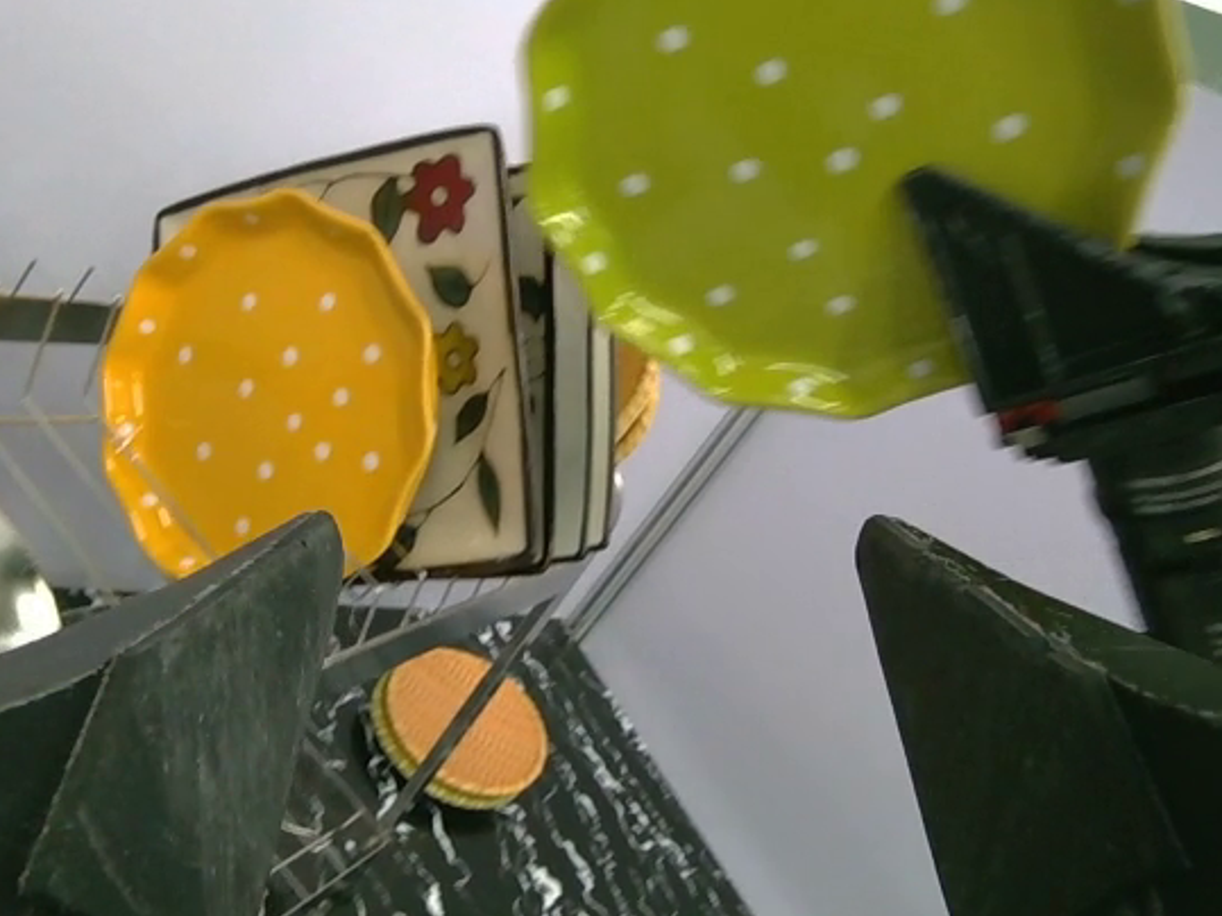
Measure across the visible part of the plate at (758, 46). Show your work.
True span ≈ 19.3 cm
Opposite edges: (533, 143), (1166, 143)
Apparent span = 1166 − 533 = 633 px
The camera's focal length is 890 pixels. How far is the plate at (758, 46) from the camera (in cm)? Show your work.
Distance from the camera = focal length × true span / apparent span = 890 × 19.3 / 633 = 27.1 cm
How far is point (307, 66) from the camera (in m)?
0.609
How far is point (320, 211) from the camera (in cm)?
40.0
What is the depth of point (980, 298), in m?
0.283
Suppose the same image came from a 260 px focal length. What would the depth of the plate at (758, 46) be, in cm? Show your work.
Distance from the camera = focal length × true span / apparent span = 260 × 19.3 / 633 = 7.9 cm
